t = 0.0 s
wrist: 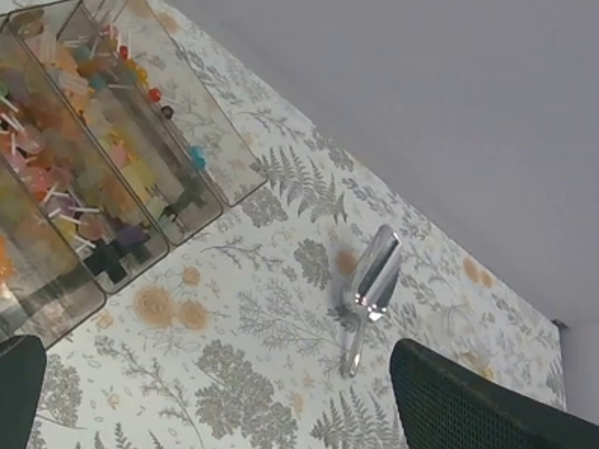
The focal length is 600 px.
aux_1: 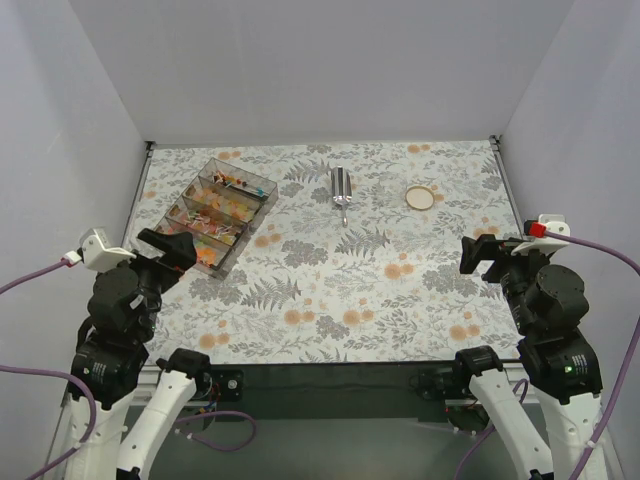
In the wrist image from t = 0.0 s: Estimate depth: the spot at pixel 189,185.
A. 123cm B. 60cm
B

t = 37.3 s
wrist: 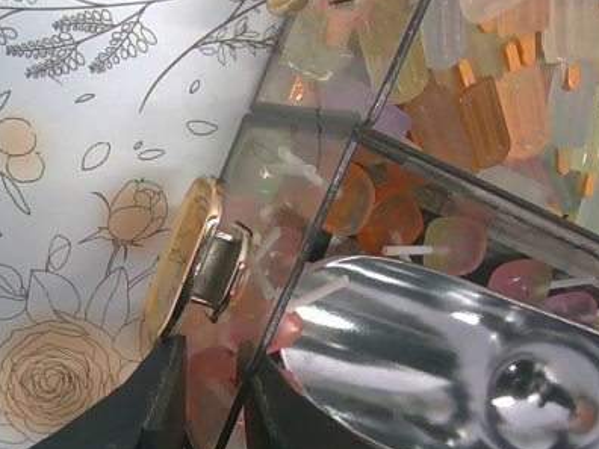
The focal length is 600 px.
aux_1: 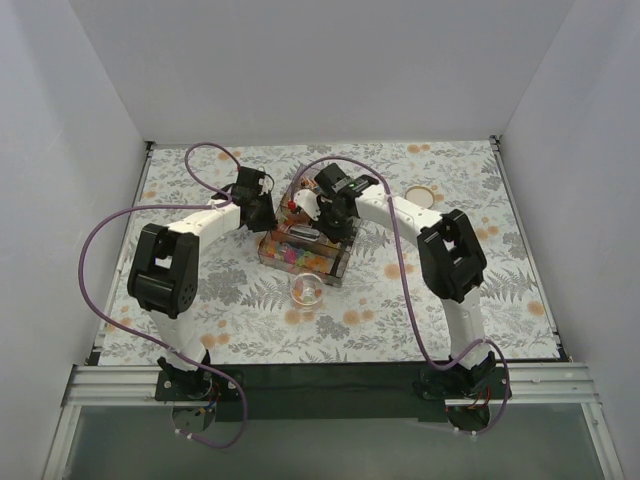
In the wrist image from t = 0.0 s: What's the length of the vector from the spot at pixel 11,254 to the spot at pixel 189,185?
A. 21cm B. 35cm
A

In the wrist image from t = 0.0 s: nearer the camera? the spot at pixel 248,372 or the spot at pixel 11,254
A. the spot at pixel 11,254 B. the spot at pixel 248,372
A

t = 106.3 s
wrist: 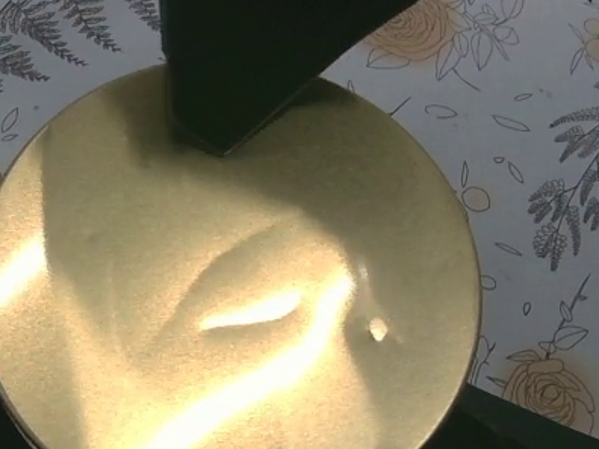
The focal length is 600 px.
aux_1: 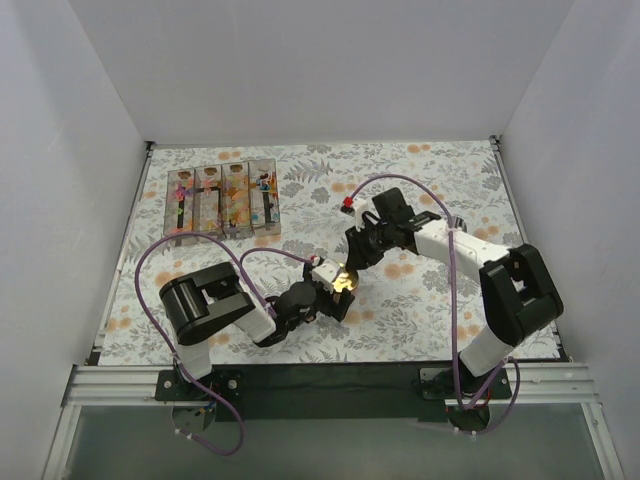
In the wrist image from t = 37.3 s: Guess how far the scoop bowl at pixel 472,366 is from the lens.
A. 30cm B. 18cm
B

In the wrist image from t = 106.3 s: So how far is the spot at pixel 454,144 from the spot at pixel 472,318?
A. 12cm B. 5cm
A

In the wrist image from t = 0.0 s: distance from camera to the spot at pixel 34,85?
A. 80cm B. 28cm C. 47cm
C

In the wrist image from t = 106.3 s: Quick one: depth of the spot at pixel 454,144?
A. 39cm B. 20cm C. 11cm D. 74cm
B

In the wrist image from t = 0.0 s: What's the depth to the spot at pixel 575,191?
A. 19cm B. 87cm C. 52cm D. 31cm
B

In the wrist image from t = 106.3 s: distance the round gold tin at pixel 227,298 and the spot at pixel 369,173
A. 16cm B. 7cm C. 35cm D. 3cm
D

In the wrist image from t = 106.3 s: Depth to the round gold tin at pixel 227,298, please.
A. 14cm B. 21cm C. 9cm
C

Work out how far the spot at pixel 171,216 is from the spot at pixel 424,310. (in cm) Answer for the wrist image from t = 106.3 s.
4cm

